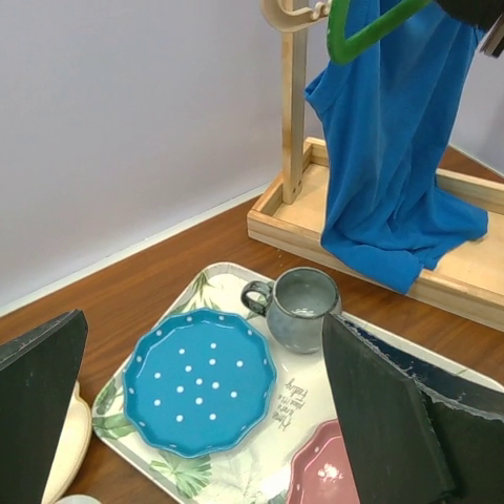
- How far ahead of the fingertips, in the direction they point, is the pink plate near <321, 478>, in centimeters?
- Roughly 3.1 cm ahead of the tips.
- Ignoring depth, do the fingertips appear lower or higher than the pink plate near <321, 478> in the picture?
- In the picture, the fingertips appear higher than the pink plate near <321, 478>.
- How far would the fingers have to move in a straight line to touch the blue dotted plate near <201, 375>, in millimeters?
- Roughly 405 mm.
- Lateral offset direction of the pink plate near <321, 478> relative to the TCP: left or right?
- Right, as far as I can tell.
